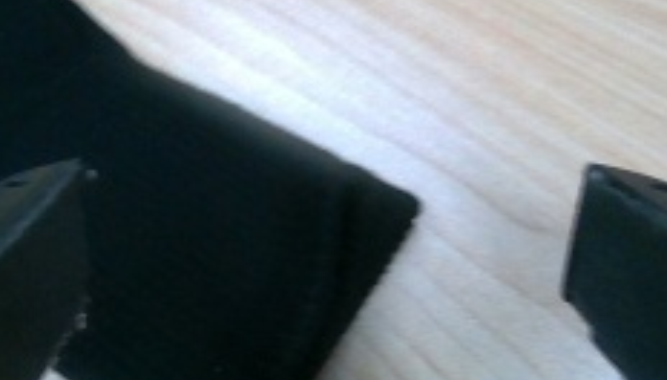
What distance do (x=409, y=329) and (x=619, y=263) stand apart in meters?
0.066

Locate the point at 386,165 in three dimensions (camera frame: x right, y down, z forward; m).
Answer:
(0.013, -0.006, 0.166)

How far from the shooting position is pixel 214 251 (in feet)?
0.486

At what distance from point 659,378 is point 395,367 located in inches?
2.72

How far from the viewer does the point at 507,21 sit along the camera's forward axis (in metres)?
0.187

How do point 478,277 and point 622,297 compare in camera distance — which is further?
point 478,277

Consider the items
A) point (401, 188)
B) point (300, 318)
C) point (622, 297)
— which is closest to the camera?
point (622, 297)

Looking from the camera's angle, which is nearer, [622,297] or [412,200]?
[622,297]

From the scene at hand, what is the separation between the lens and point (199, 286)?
14.5 cm

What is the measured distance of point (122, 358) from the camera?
0.454 feet

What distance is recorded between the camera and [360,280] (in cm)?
14.8

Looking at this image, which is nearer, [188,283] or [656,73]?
[188,283]

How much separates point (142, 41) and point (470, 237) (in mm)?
110

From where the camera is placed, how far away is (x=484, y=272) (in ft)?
0.506

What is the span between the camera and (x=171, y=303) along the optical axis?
0.143m

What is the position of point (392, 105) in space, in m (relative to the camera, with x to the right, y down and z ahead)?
(0.016, -0.023, 0.174)

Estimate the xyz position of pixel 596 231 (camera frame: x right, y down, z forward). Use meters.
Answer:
(0.037, 0.006, 0.094)

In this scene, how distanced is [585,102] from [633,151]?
1.8cm

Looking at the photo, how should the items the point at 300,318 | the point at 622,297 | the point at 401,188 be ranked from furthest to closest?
1. the point at 401,188
2. the point at 300,318
3. the point at 622,297

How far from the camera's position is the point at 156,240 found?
0.483ft

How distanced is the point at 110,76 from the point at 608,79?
0.454ft

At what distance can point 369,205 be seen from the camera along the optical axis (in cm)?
15.3

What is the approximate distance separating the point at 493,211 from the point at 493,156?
0.051ft
